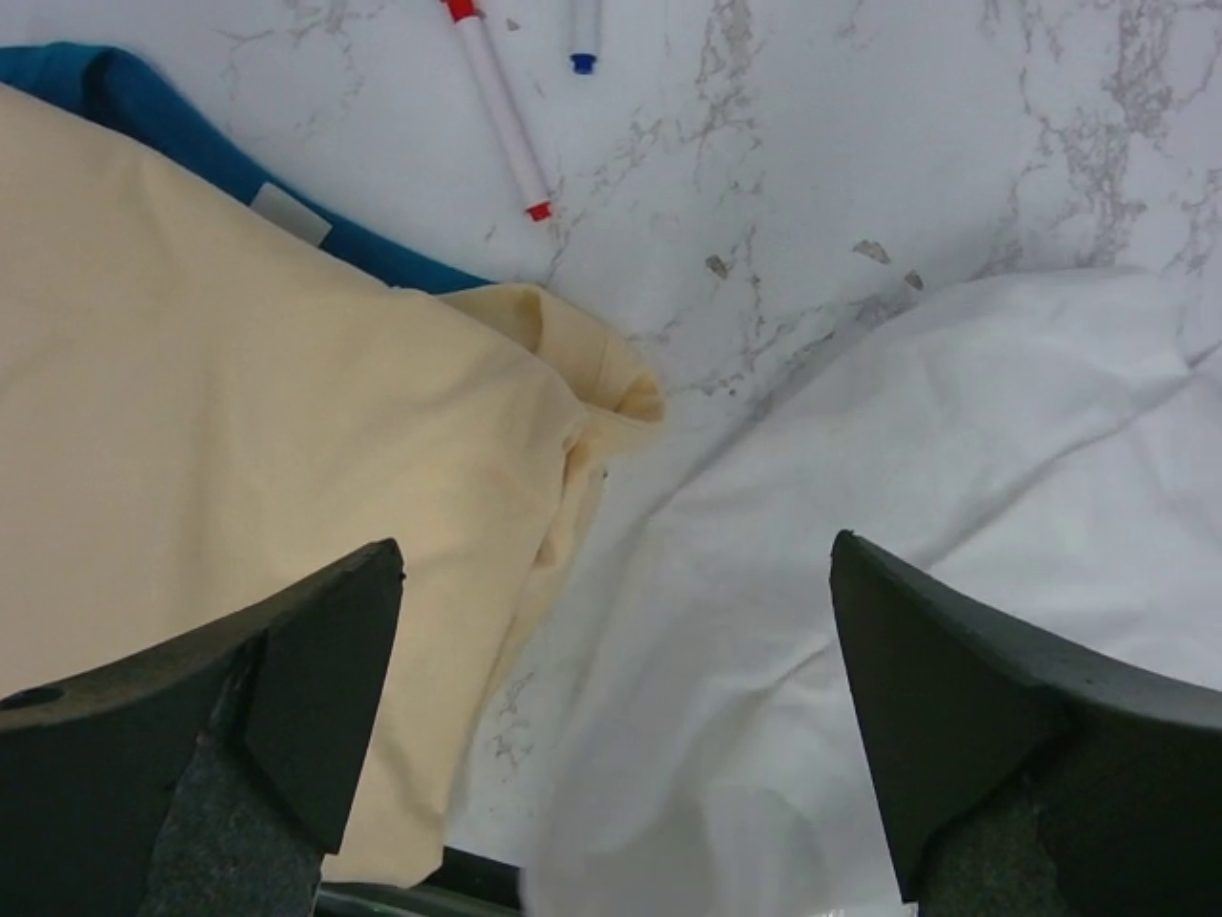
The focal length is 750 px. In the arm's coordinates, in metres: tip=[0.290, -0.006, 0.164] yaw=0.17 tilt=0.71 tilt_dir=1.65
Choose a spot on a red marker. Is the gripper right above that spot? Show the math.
Red marker: at (524, 163)
Going straight down, the gripper lands at: (592, 459)
Gap right in the picture ≈ -0.023 m
Gap up in the picture ≈ 0.104 m
Picture right, in the arm's axes = (cos(yaw), sin(yaw)) = (cos(0.17), sin(0.17)) = (0.986, 0.169)
Picture up, in the arm's axes = (-sin(yaw), cos(yaw)) = (-0.169, 0.986)
Move = gap right * picture right + gap up * picture up = -0.023 * (0.986, 0.169) + 0.104 * (-0.169, 0.986) = (-0.040, 0.099) m
Target = tip + move = (0.290, -0.006) + (-0.040, 0.099) = (0.250, 0.093) m
Distance to move = sqrt((-0.040)^2 + 0.099^2) = 0.107 m
Lined up (within 0.02 m)? 0.107 >= 0.02, so no
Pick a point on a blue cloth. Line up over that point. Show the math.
Blue cloth: at (107, 86)
Going straight down, the gripper lands at: (592, 459)
Gap right in the picture ≈ -0.166 m
Gap up in the picture ≈ 0.128 m
Picture right, in the arm's axes = (cos(yaw), sin(yaw)) = (cos(0.17), sin(0.17)) = (0.986, 0.169)
Picture up, in the arm's axes = (-sin(yaw), cos(yaw)) = (-0.169, 0.986)
Move = gap right * picture right + gap up * picture up = -0.166 * (0.986, 0.169) + 0.128 * (-0.169, 0.986) = (-0.185, 0.098) m
Target = tip + move = (0.290, -0.006) + (-0.185, 0.098) = (0.105, 0.092) m
Distance to move = sqrt((-0.185)^2 + 0.098^2) = 0.209 m
Lined up to begin with (within 0.02 m)? 0.209 >= 0.02, so no
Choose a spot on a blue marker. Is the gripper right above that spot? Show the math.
Blue marker: at (583, 39)
Going straight down, the gripper lands at: (592, 459)
Gap right in the picture ≈ 0.000 m
Gap up in the picture ≈ 0.145 m
Picture right, in the arm's axes = (cos(yaw), sin(yaw)) = (cos(0.17), sin(0.17)) = (0.986, 0.169)
Picture up, in the arm's axes = (-sin(yaw), cos(yaw)) = (-0.169, 0.986)
Move = gap right * picture right + gap up * picture up = 0.000 * (0.986, 0.169) + 0.145 * (-0.169, 0.986) = (-0.025, 0.143) m
Target = tip + move = (0.290, -0.006) + (-0.025, 0.143) = (0.265, 0.137) m
Distance to move = sqrt((-0.025)^2 + 0.143^2) = 0.145 m
Lined up (within 0.02 m)? 0.145 >= 0.02, so no
